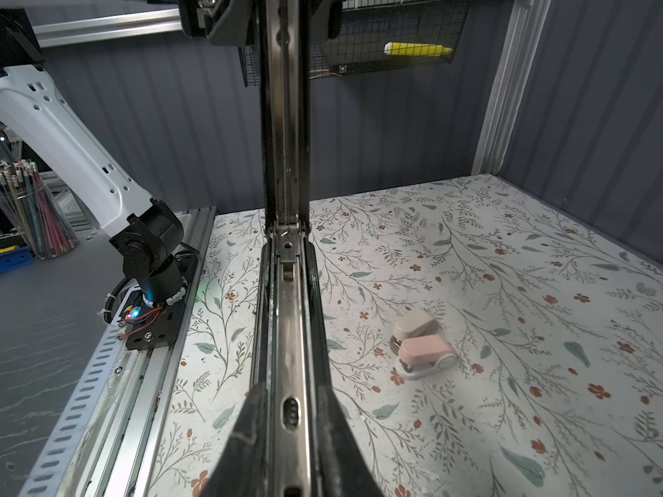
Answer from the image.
Prompt: Need the closer of the beige mini stapler near (414, 327) and the surface at (15, 308) to the camera. Reply in plain English.
Response: That would be the beige mini stapler near (414, 327).

Prompt: Say which is more distant from the camera: the surface at (590, 241) or the surface at (504, 481). Reply in plain English.
Response: The surface at (590, 241).

Prompt: Estimate the distance between the camera and the pink mini stapler near (424, 350). I need it in inches. Reply in plain English.
Response: Roughly 13.0 inches.

